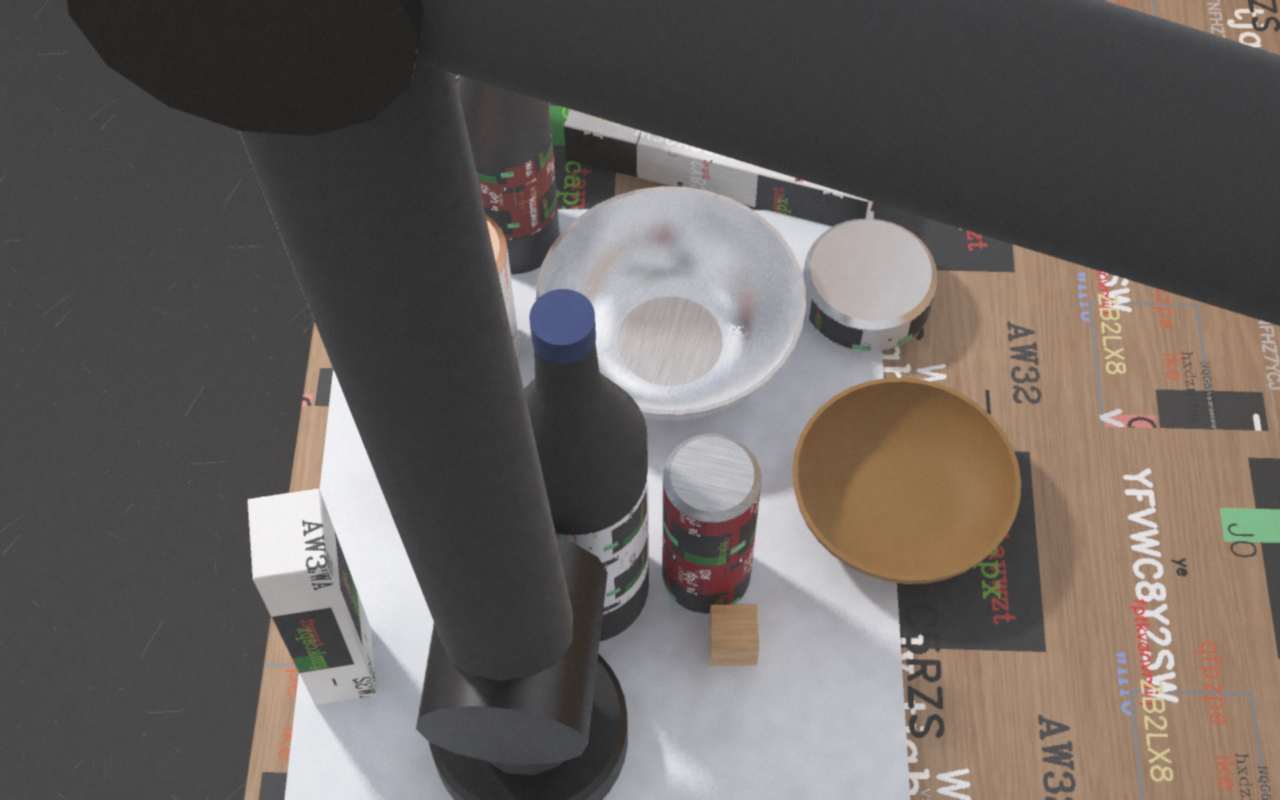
<question>Find the distance between the can seen at (869, 284) and the camera.</question>
<answer>roughly 1126 millimeters</answer>
<question>Estimate depth: the cube seen at (734, 635).</question>
<answer>roughly 1018 millimeters</answer>
<question>Calculate the distance from the box seen at (312, 595) to the cube seen at (734, 635).</question>
<answer>roughly 253 millimeters</answer>
<question>Give me the depth of the bowl seen at (906, 480).</question>
<answer>roughly 1092 millimeters</answer>
<question>How far away from the viewer does the box seen at (312, 595) sit?</question>
<answer>roughly 898 millimeters</answer>
<question>Which of point (76, 550) and point (821, 762) is at the front, depth-wise?</question>
<answer>point (821, 762)</answer>
<question>From where this photo was taken, how far away is point (396, 201)?</question>
<answer>roughly 517 millimeters</answer>
